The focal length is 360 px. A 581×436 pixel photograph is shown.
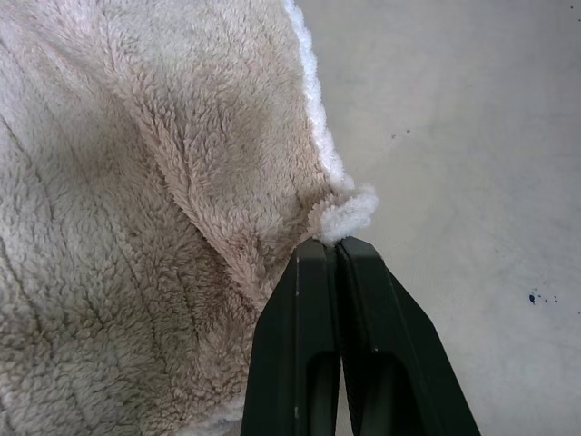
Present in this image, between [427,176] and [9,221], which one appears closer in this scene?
[9,221]

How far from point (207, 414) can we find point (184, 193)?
2.15 inches

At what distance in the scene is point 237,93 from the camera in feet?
0.37

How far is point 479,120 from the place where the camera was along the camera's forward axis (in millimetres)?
153

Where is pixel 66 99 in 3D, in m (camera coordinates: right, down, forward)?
(-0.065, -0.035, 0.102)

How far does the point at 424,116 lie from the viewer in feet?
0.50

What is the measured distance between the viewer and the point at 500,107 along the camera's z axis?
15.4 cm

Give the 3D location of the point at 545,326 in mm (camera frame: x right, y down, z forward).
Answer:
(98, 41, 137)

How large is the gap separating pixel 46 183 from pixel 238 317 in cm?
6.0

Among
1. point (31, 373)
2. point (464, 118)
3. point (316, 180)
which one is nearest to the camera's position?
point (31, 373)

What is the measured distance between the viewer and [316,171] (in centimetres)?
11.0

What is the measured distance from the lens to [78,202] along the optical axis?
0.09 m

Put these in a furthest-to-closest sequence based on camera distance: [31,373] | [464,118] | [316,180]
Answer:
[464,118] > [316,180] > [31,373]

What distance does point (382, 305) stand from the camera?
0.07 metres

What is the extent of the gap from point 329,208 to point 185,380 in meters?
0.06

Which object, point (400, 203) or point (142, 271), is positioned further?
point (400, 203)

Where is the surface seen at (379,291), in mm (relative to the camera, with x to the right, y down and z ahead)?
(17, 14, 69)

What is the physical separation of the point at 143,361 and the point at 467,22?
0.608 feet

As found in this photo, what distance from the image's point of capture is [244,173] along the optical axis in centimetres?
10.5

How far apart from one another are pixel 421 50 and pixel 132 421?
17.1 centimetres

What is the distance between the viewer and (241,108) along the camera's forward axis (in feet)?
0.36

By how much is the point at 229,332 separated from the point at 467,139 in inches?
4.98
